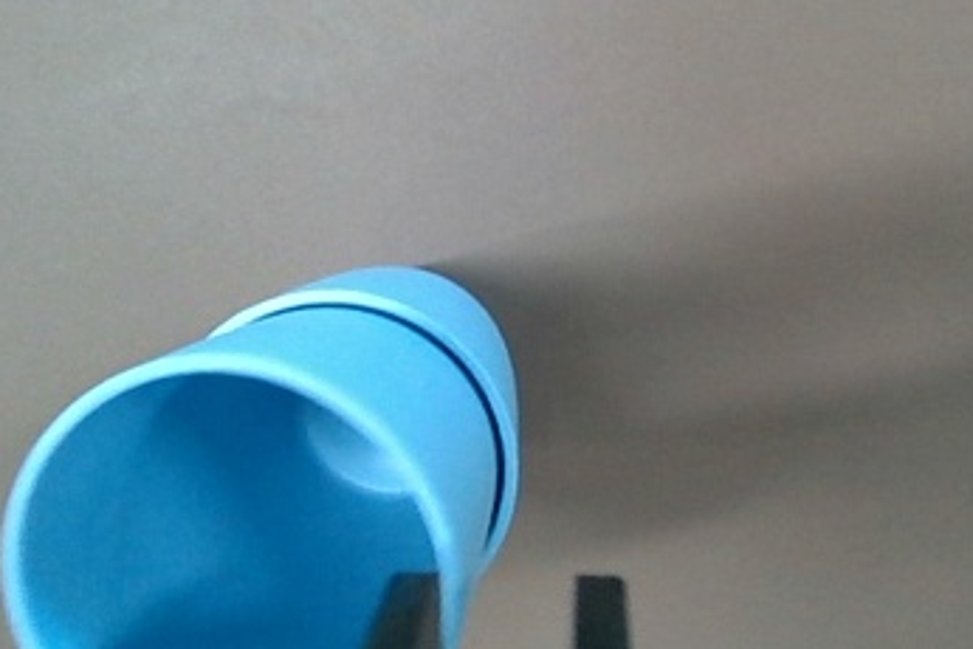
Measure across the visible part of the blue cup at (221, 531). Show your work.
True size ≈ 10.6 cm
Edge pixels: (7, 609), (514, 426)
Apparent size = √((514 - 7)² + (609 - 426)²) = 539 px
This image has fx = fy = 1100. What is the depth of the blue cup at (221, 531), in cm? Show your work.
Depth = focal length × true size / apparent size = 1100 × 10.6 / 539 = 21.6 cm
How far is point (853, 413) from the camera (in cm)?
34.4
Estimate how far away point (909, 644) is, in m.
0.35
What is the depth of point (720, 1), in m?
0.33
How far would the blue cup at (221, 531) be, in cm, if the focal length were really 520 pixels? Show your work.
Depth = focal length × true size / apparent size = 520 × 10.6 / 539 = 10.2 cm
